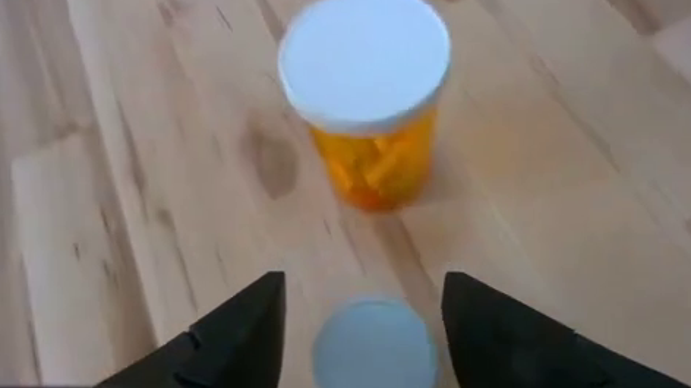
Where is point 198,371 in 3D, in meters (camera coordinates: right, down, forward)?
(-0.019, 0.023, 0.061)

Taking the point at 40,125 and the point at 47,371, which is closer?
the point at 47,371

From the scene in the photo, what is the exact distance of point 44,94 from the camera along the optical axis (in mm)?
219

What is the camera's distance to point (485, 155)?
0.589ft

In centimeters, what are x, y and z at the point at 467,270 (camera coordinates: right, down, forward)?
(4.2, 2.6, 16.3)

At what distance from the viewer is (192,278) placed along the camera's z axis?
17.3 centimetres

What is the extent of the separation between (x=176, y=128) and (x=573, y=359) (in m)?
0.179

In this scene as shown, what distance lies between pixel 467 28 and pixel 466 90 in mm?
31

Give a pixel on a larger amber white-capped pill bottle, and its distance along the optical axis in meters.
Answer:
(368, 92), 0.119 meters

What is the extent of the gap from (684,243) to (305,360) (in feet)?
0.432

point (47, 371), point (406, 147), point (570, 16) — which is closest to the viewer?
point (406, 147)

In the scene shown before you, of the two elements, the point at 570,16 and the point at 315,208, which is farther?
the point at 570,16

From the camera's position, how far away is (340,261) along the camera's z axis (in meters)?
0.170

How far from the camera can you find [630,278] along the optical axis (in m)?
0.156

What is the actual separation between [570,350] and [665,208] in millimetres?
123

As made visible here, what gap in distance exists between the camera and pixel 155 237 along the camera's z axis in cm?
18.2

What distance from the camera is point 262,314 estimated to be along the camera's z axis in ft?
0.263

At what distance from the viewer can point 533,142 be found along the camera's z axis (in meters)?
0.180

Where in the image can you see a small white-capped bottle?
[372,360]
